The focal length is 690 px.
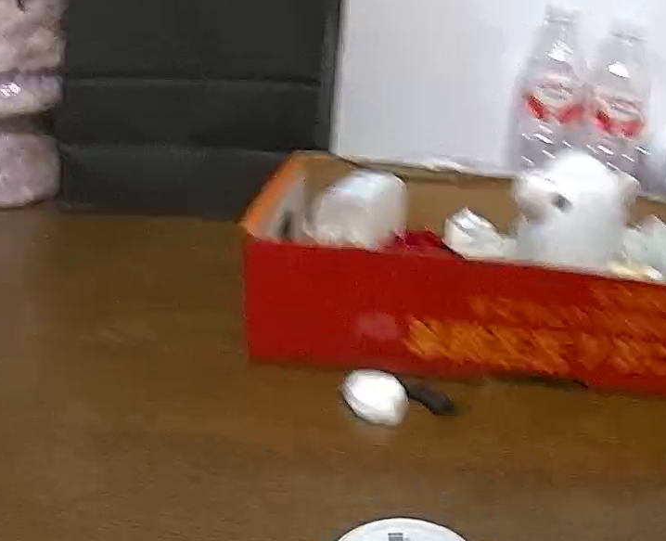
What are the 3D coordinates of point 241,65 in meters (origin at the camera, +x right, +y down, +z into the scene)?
(-0.080, -0.178, 0.579)

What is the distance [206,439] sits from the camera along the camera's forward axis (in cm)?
29.7

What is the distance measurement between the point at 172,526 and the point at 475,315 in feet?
0.594

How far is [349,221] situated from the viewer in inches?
17.95

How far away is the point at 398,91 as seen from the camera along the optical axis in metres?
0.686

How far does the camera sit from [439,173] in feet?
1.774

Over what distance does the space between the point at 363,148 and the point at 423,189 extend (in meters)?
0.181

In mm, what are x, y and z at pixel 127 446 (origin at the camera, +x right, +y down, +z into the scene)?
(-92, 74, 289)

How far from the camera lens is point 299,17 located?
0.559 meters

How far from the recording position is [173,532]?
0.787 ft

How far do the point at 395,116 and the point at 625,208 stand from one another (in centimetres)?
38.7

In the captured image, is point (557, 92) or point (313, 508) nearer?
point (313, 508)

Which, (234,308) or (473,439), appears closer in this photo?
(473,439)

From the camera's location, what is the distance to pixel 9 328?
0.393 m

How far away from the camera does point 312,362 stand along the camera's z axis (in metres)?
0.361

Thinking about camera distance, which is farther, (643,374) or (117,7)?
(117,7)

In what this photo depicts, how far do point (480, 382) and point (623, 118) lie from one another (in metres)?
0.379

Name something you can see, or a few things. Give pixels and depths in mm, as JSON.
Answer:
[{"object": "red cardboard box", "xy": [522, 325], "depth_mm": 342}, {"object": "white plush toy", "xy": [573, 213], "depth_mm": 331}, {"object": "small white cap", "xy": [376, 396], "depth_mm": 321}, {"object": "brown desk", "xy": [40, 380], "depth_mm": 338}, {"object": "dark scrap", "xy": [431, 396], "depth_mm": 332}, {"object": "black paper bag", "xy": [204, 37], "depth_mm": 576}]
